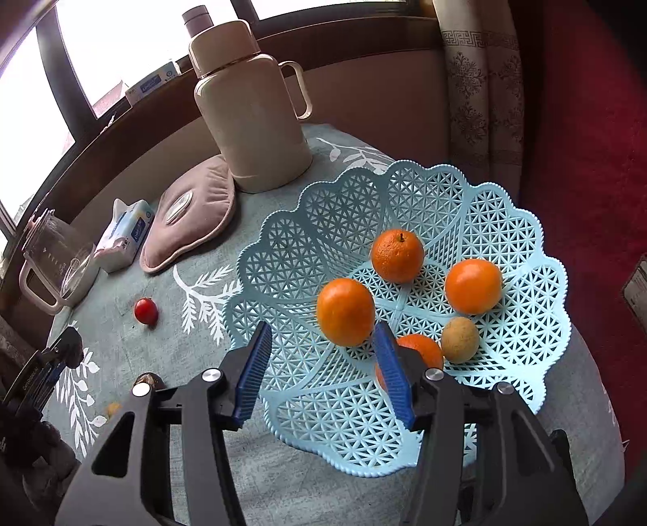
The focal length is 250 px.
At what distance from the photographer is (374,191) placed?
0.207 metres

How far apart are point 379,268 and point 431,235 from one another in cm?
6.2

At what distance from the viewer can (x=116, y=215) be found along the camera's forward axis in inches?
13.48

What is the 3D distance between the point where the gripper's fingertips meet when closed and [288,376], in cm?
3.6

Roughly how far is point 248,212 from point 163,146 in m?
0.354

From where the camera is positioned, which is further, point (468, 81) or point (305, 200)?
point (468, 81)

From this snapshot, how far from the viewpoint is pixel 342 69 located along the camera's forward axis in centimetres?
46.6

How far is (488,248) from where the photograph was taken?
6.24 inches

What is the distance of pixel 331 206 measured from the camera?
0.209 m

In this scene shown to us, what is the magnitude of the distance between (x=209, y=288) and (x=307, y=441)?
0.620ft

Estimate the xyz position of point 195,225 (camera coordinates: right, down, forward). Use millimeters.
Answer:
(-152, -48, 272)

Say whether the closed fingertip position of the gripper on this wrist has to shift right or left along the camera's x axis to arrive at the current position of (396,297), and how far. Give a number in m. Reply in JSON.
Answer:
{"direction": "right", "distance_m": 0.055}

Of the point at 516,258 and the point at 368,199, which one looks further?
the point at 368,199

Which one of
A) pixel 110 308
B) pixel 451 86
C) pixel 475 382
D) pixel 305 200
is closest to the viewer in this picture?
pixel 475 382

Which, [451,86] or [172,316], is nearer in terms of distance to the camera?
[172,316]

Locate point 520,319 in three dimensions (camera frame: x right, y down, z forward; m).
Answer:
(0.128, 0.034, 0.118)

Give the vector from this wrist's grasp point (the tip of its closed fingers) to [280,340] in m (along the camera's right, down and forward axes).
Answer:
(-0.028, 0.013, 0.028)

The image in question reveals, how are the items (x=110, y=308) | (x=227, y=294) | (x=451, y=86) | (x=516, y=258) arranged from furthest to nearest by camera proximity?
1. (x=451, y=86)
2. (x=110, y=308)
3. (x=227, y=294)
4. (x=516, y=258)

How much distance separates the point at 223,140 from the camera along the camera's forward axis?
0.283 m

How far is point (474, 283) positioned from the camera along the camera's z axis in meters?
0.133

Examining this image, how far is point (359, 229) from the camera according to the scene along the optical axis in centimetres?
21.3

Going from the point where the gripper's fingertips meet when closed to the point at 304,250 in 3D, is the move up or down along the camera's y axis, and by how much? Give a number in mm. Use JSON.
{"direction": "up", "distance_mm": 49}

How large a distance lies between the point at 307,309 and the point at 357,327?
5.5 centimetres

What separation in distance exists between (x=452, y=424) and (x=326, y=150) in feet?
1.233

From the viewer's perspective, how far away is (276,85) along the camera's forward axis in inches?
9.75

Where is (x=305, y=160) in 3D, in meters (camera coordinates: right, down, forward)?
(-0.022, -0.151, 0.333)

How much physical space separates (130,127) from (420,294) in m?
0.614
